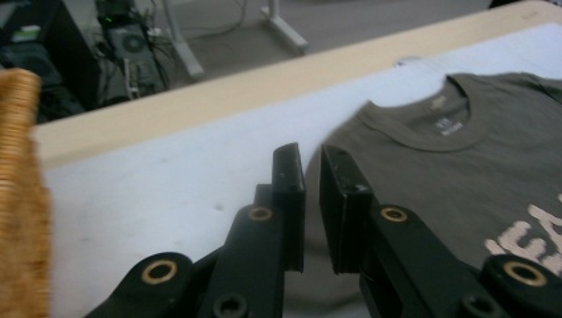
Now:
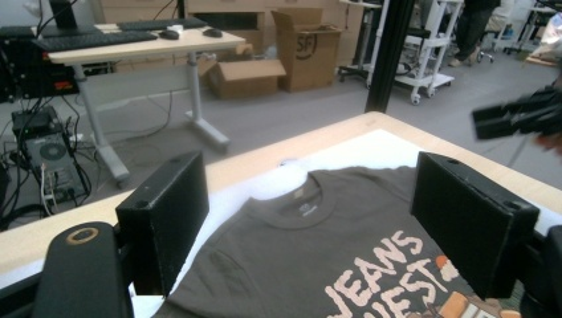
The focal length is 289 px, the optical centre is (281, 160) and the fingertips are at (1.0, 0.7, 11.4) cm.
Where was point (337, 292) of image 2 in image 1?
[505, 250]
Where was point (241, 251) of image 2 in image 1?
[361, 171]
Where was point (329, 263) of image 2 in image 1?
[488, 205]
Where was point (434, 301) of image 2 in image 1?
out of view
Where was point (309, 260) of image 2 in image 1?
[458, 197]
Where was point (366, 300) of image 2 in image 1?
[555, 271]
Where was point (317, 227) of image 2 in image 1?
[466, 152]
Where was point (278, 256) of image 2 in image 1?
[412, 185]
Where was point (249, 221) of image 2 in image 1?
[368, 133]
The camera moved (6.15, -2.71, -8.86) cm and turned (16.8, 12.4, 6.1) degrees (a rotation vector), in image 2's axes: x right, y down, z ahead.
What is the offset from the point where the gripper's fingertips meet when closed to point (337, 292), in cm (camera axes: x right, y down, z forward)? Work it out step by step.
In image 1: (505, 250)
Lens distortion: small
With the camera's turn undone = (505, 250) rotated by (-16.8, -12.4, -6.1) degrees = (450, 312)
Disparity in x = 450 - 337 = 113 px
Pixels from centre = 450 - 281 = 169 px
Depth = (focal length · move right - pixels from centre · move ahead) / disparity = (289 · 6.15 - 169 · (-8.86)) / 113 = (1777.35 - (-1497.34)) / 113 = 3274.69 / 113 = 29.0 cm
Right of the camera ≈ 5.6 cm
Down from the camera ≈ 13.4 cm
Offset = (right, down, depth) - fingertips = (5.6, 13.4, 29.0) - (1.0, 0.7, 11.4) = (4.6, 12.7, 17.6) cm
Between the fingers? no
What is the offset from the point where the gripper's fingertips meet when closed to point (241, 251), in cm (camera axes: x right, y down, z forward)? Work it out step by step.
In image 1: (361, 171)
Lens distortion: small
With the camera's turn undone = (361, 171) rotated by (-16.8, -12.4, -6.1) degrees = (304, 252)
Disparity in x = 304 - 241 = 63 px
Pixels from centre = 304 - 281 = 23 px
Depth = (focal length · move right - pixels from centre · move ahead) / disparity = (289 · 6.15 - 23 · (-8.86)) / 63 = (1777.35 - (-203.78)) / 63 = 1981.13 / 63 = 31.4 cm
Right of the camera = (x - centre x) · depth / focal length = (241 - 281) · 31.4 / 289 = -4.3 cm
Down from the camera = (y - centre y) · depth / focal length = (251 - 160) · 31.4 / 289 = 9.9 cm
Offset = (right, down, depth) - fingertips = (-4.3, 9.9, 31.4) - (1.0, 0.7, 11.4) = (-5.3, 9.2, 20.0) cm
Between the fingers? no
